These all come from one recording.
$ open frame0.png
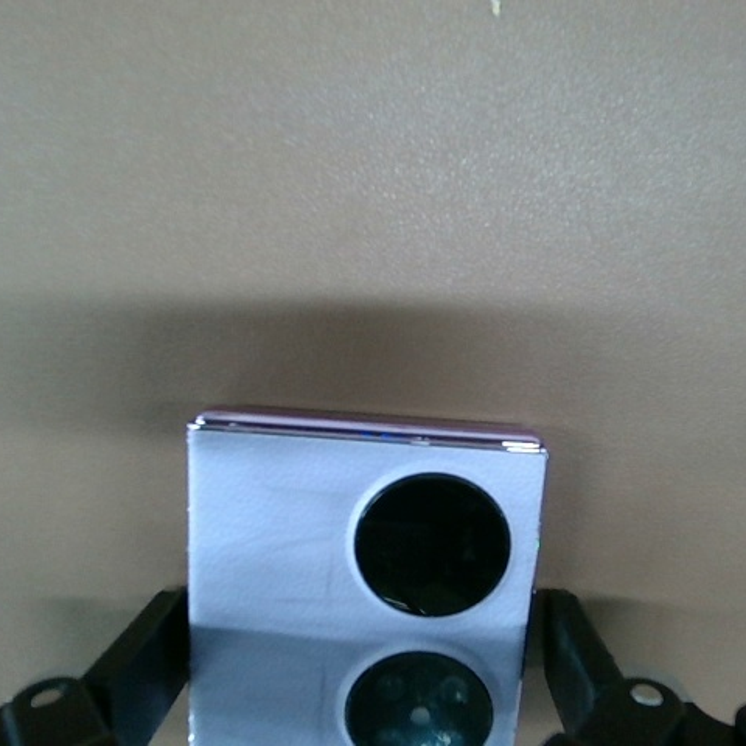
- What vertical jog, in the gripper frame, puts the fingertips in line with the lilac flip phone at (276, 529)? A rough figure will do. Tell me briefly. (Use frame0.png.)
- 3 cm up relative to the gripper axis.
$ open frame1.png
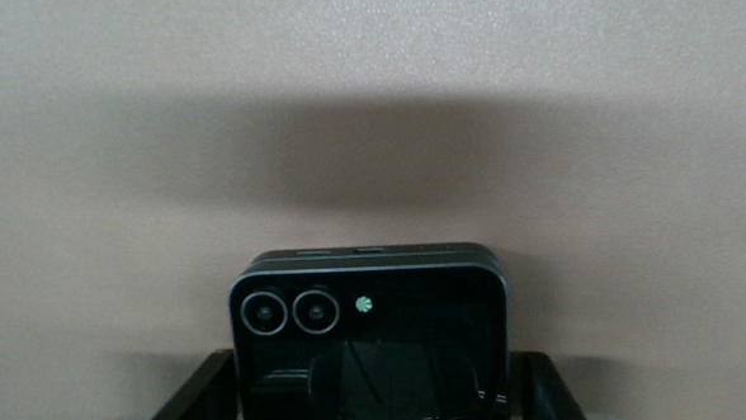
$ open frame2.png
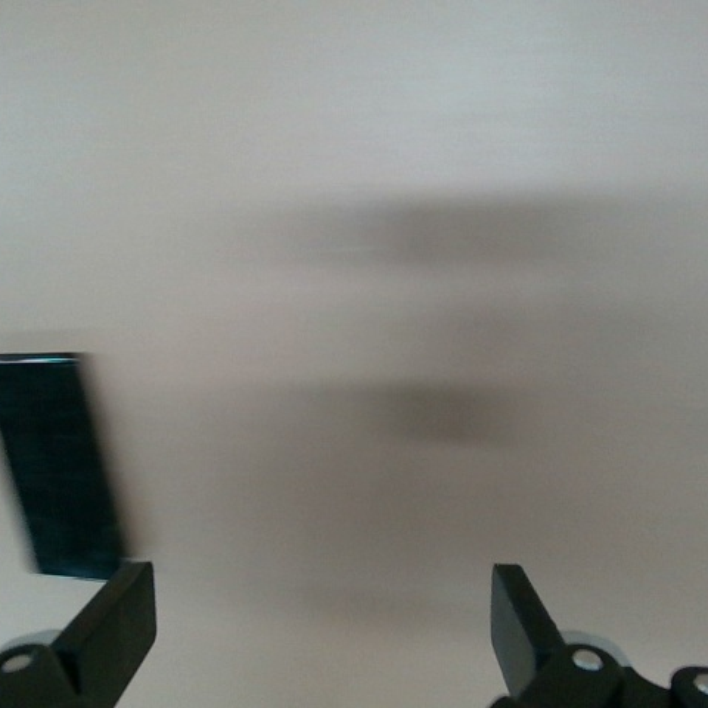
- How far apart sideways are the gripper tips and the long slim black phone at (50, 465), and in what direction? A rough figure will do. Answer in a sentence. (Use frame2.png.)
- My estimate is 19 cm left.
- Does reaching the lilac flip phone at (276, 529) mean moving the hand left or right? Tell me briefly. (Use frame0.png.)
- From what I can see, left.
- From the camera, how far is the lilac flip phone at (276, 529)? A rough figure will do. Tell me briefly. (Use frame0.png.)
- 12 cm, roughly.
